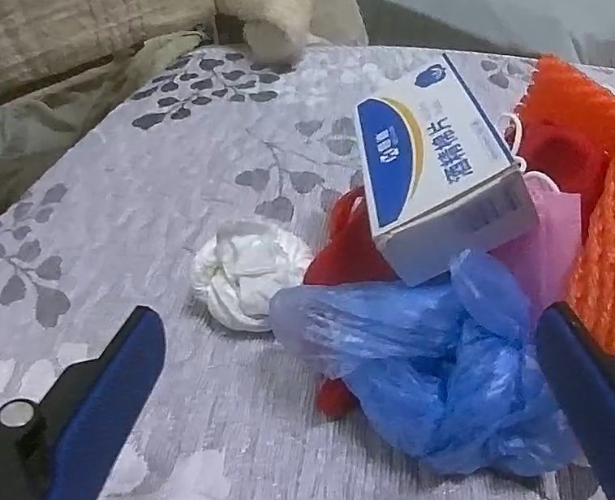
(1) What distance separates the red bag near x=351, y=240 from the white wad near x=249, y=273?
Solution: 4.7 centimeters.
(2) What distance separates point x=149, y=273 from the grey leaf-patterned table near x=156, y=200?
Solution: 6.7 centimeters.
(3) What distance separates the crumpled blue plastic bag near x=432, y=372 from point x=453, y=494?
Solution: 5.1 centimeters.
(4) What distance separates the pink bag near x=553, y=234 from point x=379, y=318?
Solution: 7.1 centimeters.
(5) What distance separates point x=197, y=416 from point x=164, y=489?
Solution: 3.7 centimeters.
(6) What distance separates point x=447, y=441 from point x=307, y=420?
Solution: 6.4 centimeters.
(7) What's the camera's distance to the white wad near x=249, y=273?
Solution: 21.9 centimeters.
(8) How far away does the pink bag near x=553, y=234 sit from the point where this was shot?
Solution: 16.7 centimeters.
